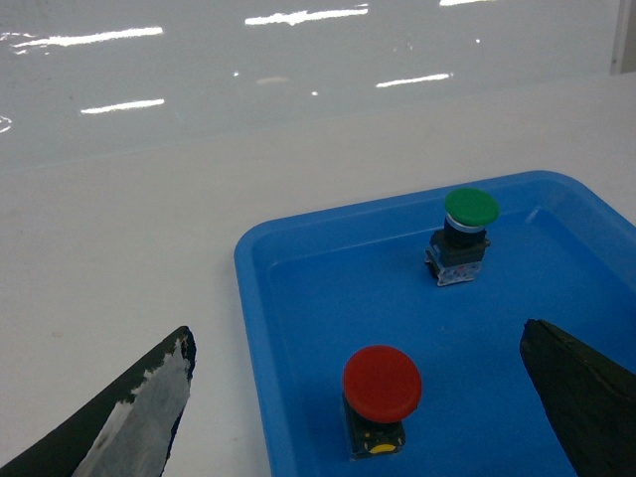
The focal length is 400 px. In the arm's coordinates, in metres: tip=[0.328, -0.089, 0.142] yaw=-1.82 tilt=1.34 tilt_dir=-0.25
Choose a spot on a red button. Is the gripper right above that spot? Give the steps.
Red button: pixel (381, 377)
Going straight down, the gripper lands: below the image
Gap right in the image ≈ 0.016 m
Gap up in the image ≈ 0.040 m
Image right, in the arm's axes = (cos(yaw), sin(yaw)) = (cos(-1.82), sin(-1.82)) = (-0.247, -0.969)
Image up, in the arm's axes = (-sin(yaw), cos(yaw)) = (0.969, -0.247)
Move = gap right × image right + gap up × image up = 0.016 × (-0.247, -0.969) + 0.040 × (0.969, -0.247) = (0.035, -0.025) m
New position = tip + move = (0.328, -0.089) + (0.035, -0.025) = (0.363, -0.114) m
Length of the move = √(0.035² + (-0.025)²) = 0.043 m
Lined up (within 0.02 m)? 0.043 ≥ 0.02, so no
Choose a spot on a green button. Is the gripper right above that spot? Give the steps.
Green button: pixel (473, 208)
Going straight down, the gripper lands: below the image
Gap right in the image ≈ 0.094 m
Gap up in the image ≈ 0.163 m
Image right, in the arm's axes = (cos(yaw), sin(yaw)) = (cos(-1.82), sin(-1.82)) = (-0.247, -0.969)
Image up, in the arm's axes = (-sin(yaw), cos(yaw)) = (0.969, -0.247)
Move = gap right × image right + gap up × image up = 0.094 × (-0.247, -0.969) + 0.163 × (0.969, -0.247) = (0.135, -0.131) m
New position = tip + move = (0.328, -0.089) + (0.135, -0.131) = (0.463, -0.220) m
Length of the move = √(0.135² + (-0.131)²) = 0.188 m
Lined up (within 0.02 m)? 0.188 ≥ 0.02, so no
